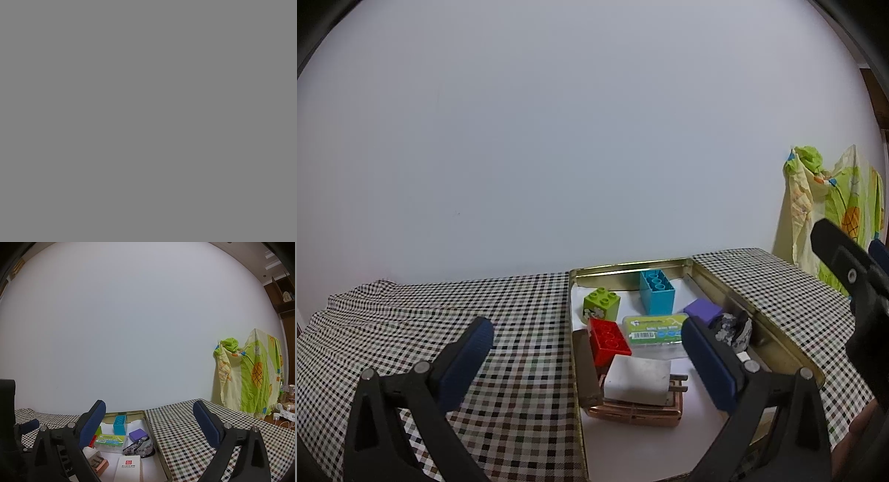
Please determine whether the blue brick located at (658, 296) is closer to the camera than the green-labelled floss box located at (654, 330).
Answer:
no
Need the closer of the green brick located at (600, 304) and the checked tablecloth located at (482, 304) to the camera. Answer in a sentence.
Answer:
That's the green brick.
From the camera, how far is the spot at pixel (514, 263) (inches)? Answer in a sentence.
Answer:
I'd estimate 16.1 inches.
does the camera sit more than 20 inches from the purple block located at (702, 310)
Answer:
no
